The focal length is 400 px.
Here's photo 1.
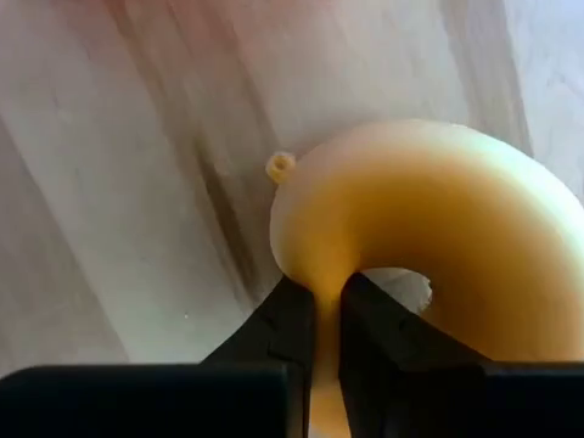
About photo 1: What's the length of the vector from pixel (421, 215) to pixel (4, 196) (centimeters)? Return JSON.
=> {"answer_cm": 10.2}
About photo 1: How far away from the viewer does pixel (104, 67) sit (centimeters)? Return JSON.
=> {"answer_cm": 9.4}
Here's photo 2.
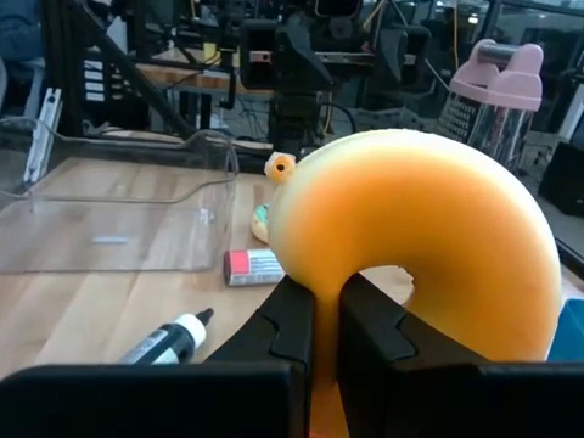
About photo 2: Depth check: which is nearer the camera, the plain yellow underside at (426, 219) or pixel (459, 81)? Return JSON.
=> {"answer": "plain yellow underside at (426, 219)"}
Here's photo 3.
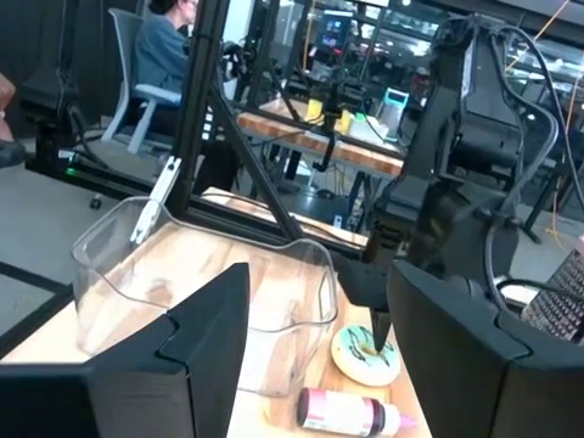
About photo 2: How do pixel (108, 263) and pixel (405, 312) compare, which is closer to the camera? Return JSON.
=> {"answer": "pixel (405, 312)"}
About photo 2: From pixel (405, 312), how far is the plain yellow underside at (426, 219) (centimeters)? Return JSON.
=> {"answer_cm": 3.1}
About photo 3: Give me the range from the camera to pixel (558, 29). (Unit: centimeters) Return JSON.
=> {"answer_cm": 368.2}
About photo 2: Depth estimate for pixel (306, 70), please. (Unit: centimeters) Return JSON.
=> {"answer_cm": 35.0}
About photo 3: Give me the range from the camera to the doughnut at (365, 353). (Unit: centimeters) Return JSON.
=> {"answer_cm": 45.6}
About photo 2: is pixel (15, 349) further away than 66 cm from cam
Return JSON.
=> {"answer": false}
